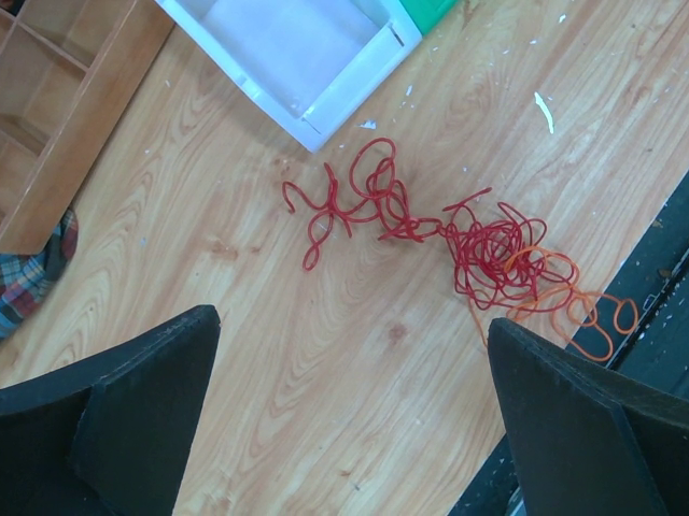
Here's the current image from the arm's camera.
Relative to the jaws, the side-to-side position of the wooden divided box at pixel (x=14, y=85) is 308 mm left.
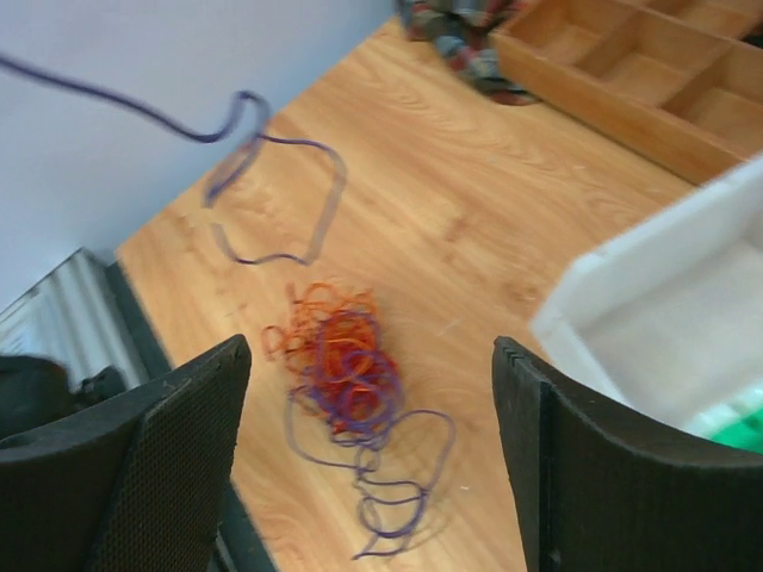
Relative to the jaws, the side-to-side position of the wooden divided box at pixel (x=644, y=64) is 233 mm right.
